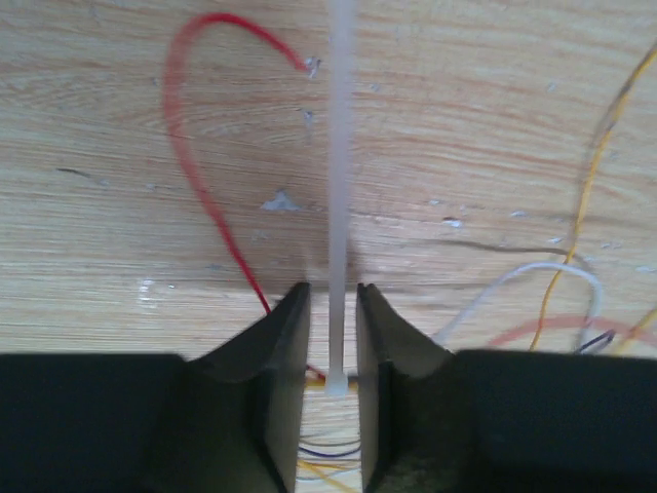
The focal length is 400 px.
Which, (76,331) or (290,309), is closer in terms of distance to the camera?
(290,309)

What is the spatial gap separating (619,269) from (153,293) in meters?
0.21

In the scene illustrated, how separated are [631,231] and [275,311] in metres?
0.17

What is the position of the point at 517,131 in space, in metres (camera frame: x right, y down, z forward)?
(0.067, -0.041, 0.142)

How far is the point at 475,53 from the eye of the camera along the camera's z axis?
0.12 metres

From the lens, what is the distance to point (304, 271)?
15.1cm

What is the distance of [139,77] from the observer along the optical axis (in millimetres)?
108

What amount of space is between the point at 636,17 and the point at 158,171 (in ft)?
0.53

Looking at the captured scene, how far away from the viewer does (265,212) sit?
0.445 feet

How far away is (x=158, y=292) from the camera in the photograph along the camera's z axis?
141mm

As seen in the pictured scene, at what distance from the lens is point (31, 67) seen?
102mm

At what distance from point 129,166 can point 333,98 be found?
0.06 meters

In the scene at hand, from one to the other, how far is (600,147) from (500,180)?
0.138 ft

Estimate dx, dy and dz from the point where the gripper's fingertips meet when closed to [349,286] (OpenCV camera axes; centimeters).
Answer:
(1.4, -0.3, 0.9)

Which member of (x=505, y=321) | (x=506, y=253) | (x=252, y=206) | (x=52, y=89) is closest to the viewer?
(x=52, y=89)

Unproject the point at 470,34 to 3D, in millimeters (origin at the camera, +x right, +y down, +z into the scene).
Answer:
(43, -65, 122)

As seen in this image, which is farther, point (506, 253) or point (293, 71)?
point (506, 253)

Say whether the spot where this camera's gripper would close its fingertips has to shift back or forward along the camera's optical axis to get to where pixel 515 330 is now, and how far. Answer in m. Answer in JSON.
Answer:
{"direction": "forward", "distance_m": 0.045}

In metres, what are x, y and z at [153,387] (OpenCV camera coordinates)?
(-0.018, 0.014, 0.040)

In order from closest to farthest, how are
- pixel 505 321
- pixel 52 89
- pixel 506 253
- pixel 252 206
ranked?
pixel 52 89, pixel 252 206, pixel 506 253, pixel 505 321

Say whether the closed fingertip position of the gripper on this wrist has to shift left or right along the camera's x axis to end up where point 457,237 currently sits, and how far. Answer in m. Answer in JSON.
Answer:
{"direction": "right", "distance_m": 0.057}

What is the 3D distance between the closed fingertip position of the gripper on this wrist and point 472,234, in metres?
0.07

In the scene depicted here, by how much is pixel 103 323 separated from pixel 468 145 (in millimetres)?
144

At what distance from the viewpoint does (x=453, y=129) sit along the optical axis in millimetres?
136

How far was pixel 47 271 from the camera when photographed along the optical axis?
0.422 ft

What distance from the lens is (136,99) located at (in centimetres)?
11.0
